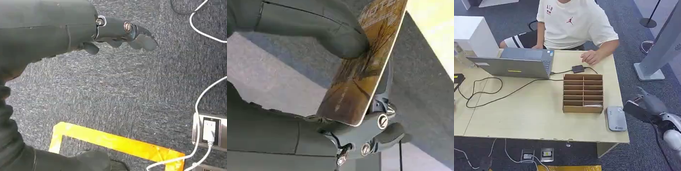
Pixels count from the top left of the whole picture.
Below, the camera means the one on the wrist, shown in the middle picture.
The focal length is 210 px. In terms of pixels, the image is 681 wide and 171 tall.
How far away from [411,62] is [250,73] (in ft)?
3.88

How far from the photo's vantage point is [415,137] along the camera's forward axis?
88.39 inches

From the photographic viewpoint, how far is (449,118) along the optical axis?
72.80 inches

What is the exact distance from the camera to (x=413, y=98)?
65.80 inches

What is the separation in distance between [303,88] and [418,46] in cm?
95.2

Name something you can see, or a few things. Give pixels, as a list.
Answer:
- card (369, 53)

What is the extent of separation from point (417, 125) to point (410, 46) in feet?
3.49

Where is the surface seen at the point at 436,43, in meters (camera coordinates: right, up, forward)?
(0.132, 0.057, 0.274)

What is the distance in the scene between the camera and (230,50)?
1.47 metres

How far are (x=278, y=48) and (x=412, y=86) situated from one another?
98.6 cm

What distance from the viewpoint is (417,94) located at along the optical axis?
1.62 m

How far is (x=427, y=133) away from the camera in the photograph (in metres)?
2.14

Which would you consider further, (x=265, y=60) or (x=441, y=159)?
(x=441, y=159)

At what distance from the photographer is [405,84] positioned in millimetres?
1535

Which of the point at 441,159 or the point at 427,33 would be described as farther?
the point at 441,159

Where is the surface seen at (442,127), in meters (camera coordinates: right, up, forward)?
(1.004, -0.407, 1.994)

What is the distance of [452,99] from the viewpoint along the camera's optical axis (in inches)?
63.75

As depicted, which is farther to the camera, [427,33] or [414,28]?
[414,28]
